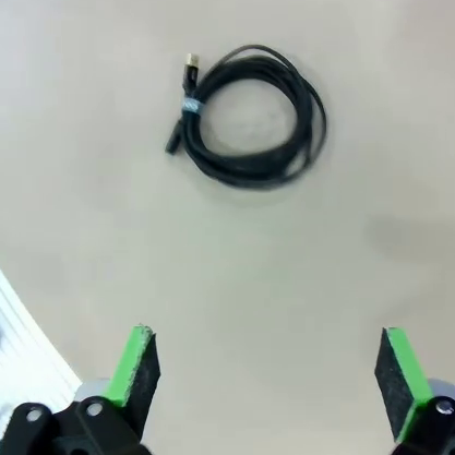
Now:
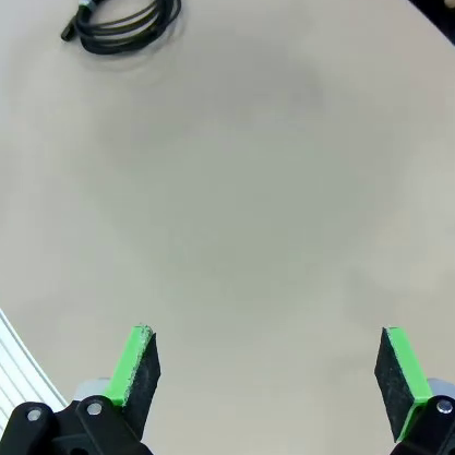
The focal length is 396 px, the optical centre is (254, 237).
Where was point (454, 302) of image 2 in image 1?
out of view
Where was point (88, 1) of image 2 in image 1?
[195, 104]
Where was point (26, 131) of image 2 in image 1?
[140, 272]
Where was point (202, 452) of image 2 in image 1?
out of view
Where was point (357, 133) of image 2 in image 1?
out of view
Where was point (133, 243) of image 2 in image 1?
[285, 401]
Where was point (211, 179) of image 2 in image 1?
[369, 342]
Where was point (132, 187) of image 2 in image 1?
[282, 348]
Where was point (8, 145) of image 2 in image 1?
[119, 286]
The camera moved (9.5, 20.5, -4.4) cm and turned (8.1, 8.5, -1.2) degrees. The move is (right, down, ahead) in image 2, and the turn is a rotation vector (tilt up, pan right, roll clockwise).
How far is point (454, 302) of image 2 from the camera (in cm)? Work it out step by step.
Same point in image 1: out of view, so can't triangulate
Estimated depth ≈ 37.6 cm
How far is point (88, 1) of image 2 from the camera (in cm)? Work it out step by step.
Same point in image 1: (195, 104)
Lens distortion: too large to triangulate
Estimated depth ≈ 37.8 cm
